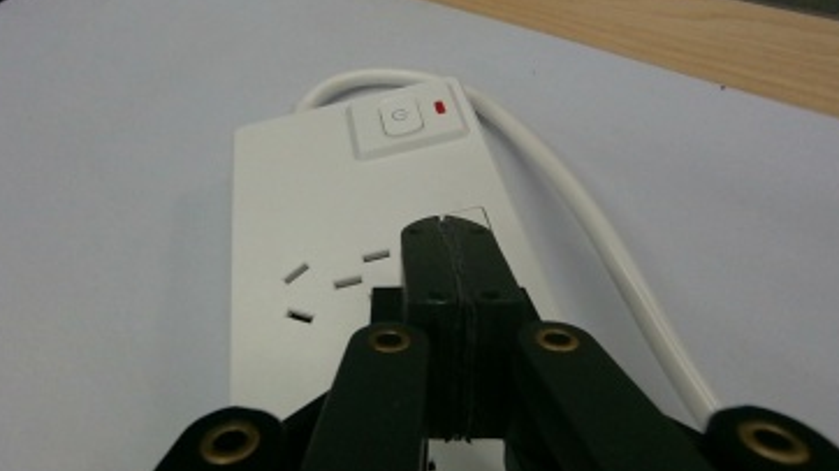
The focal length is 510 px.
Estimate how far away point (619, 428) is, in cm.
5.5
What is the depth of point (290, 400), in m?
0.121
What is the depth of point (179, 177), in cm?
21.3
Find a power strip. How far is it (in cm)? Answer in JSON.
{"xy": [351, 168], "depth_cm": 16.7}
